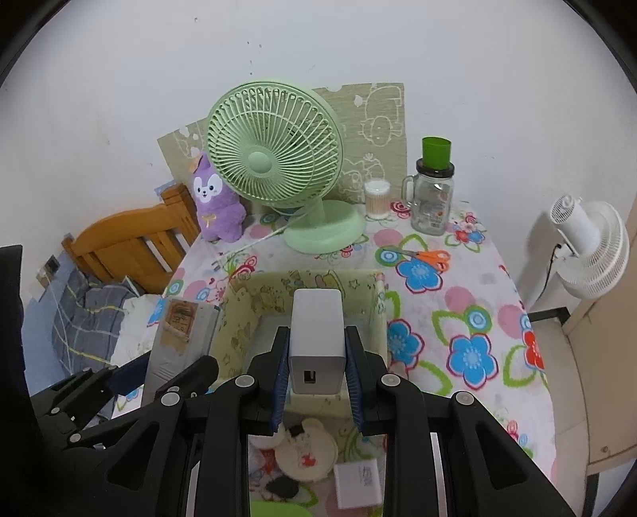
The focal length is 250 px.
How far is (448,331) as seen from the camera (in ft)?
1.009

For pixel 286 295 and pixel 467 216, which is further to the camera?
pixel 467 216

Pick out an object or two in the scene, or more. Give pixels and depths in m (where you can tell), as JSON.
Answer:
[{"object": "white charger block", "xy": [317, 338], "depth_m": 0.112}, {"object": "white fan", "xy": [589, 247]}, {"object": "remote", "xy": [179, 338], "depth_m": 0.141}]

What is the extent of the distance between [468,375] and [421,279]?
178mm

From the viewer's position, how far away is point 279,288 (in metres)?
0.323

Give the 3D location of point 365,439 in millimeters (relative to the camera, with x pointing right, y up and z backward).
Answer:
(57, -195, -234)

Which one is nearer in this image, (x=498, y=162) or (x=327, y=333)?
(x=327, y=333)

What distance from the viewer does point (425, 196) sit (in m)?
0.397

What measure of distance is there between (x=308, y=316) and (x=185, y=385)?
0.080 meters

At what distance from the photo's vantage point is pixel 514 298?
0.312 m

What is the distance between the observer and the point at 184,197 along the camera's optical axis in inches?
22.45

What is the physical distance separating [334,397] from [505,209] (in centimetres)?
67.3

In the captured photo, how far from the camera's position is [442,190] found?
1.228 feet

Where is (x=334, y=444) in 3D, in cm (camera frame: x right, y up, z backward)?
(2.0, -19.6, -23.0)

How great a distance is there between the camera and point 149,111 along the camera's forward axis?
15.97 inches

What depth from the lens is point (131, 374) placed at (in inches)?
4.77

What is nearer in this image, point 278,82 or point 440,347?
point 278,82

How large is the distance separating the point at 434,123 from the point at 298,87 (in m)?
0.339
